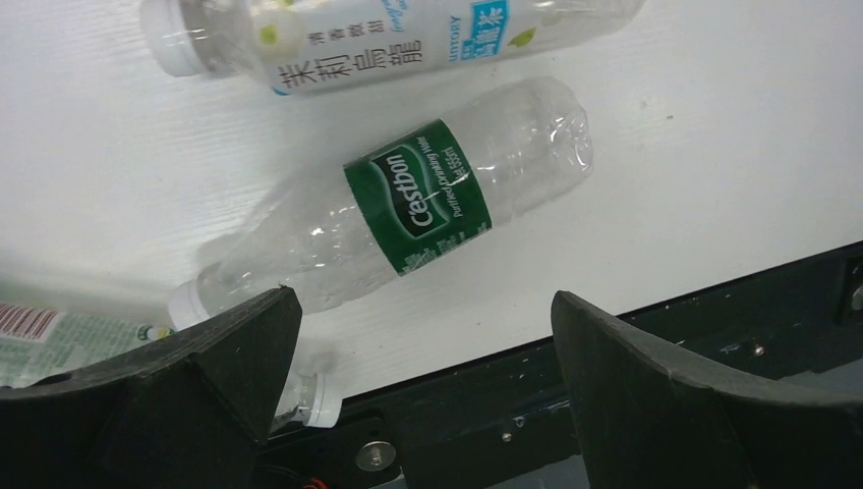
> Tell me whether the white-labelled bottle at (387, 41) is left or right of the end effector.
Left.
> How far in front of the end effector tip, along its axis, is the green label at (418, 199)?
6.5 centimetres.
> I'd like the distance from the camera to the white-labelled bottle at (387, 41).
17.6 centimetres.
